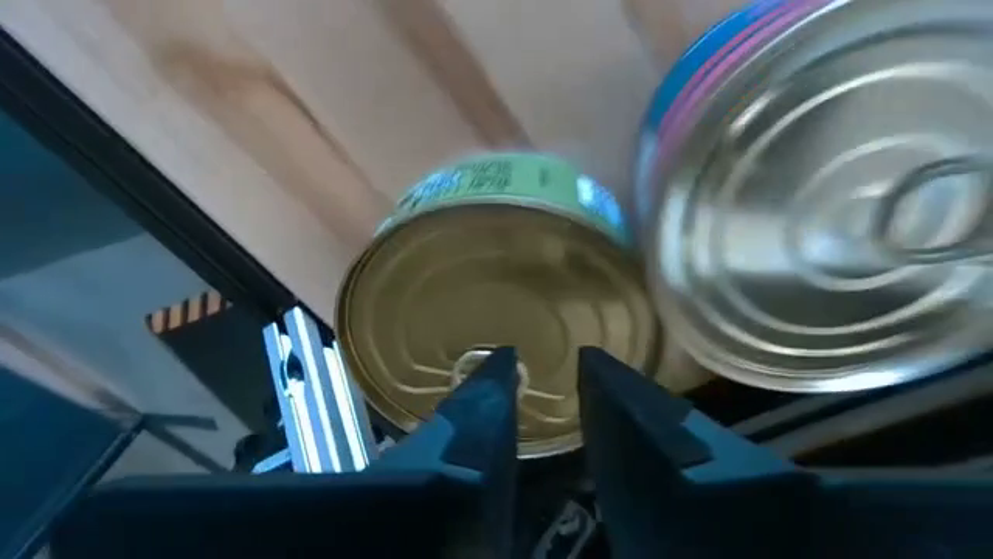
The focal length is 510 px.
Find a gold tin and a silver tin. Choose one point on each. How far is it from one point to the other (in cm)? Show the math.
Gold tin: at (497, 317), depth ≈ 12.8 cm
Silver tin: at (832, 218), depth ≈ 9.9 cm
Offset in the image plane ≈ 7.0 cm
Depth offset = 12.8 − 9.9 = 2.9 cm
Distance = √(offset in the image plane² + depth offset²) = √(7.0² + 2.9²) = 7.6 cm
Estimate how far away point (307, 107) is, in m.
0.133
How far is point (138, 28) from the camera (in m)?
0.124
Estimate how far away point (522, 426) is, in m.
0.147
